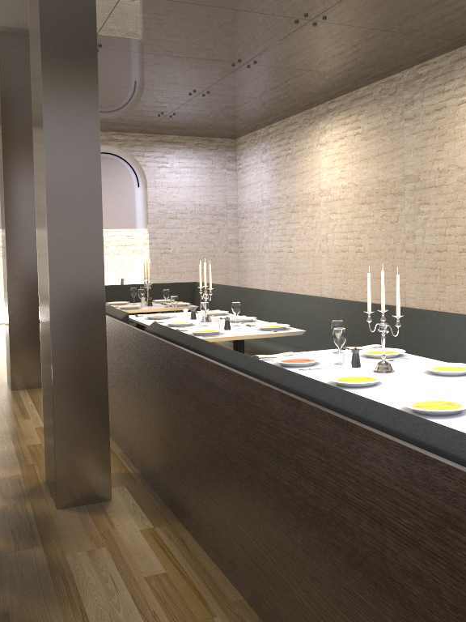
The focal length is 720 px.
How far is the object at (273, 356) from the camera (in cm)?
489.5
